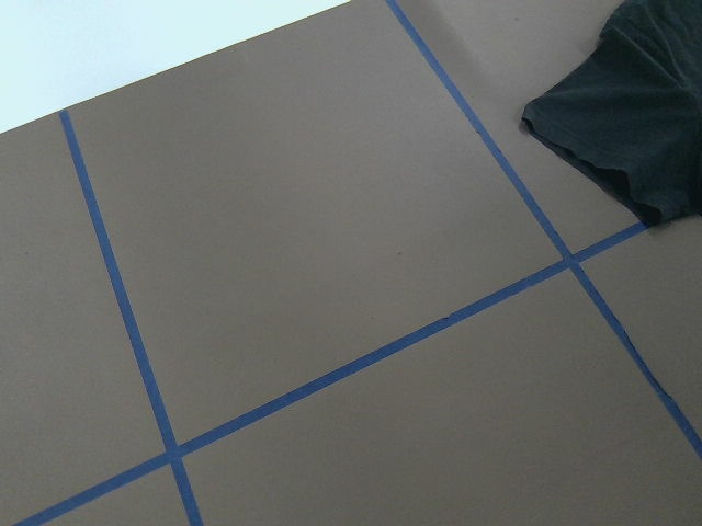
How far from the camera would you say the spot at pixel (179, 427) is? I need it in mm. 443 millimeters
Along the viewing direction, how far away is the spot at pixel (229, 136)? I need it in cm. 55.0 centimeters
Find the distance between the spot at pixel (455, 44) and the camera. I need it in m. 0.590 meters
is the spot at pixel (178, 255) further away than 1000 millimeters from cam no
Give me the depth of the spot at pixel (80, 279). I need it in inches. 19.5 inches
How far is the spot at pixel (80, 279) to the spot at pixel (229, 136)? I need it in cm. 21.0 centimeters
